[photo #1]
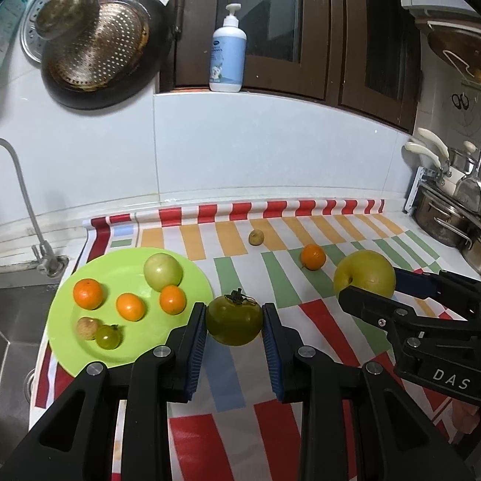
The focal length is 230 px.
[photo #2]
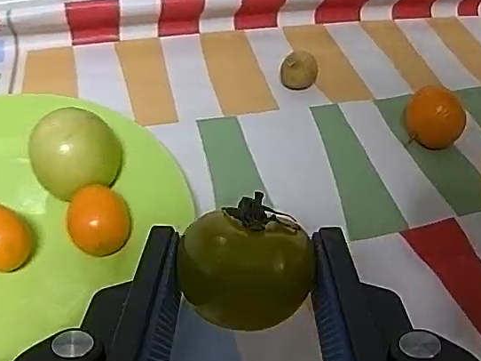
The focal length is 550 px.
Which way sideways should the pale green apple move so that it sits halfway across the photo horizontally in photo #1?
right

